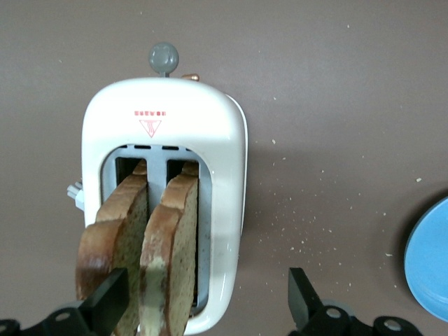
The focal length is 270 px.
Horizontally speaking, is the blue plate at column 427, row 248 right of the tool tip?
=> Yes.
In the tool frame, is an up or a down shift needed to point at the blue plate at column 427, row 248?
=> You'd move down.
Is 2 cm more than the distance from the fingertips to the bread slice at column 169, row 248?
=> No.
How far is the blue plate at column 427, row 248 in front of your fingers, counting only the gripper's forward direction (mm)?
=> Looks like 193 mm.
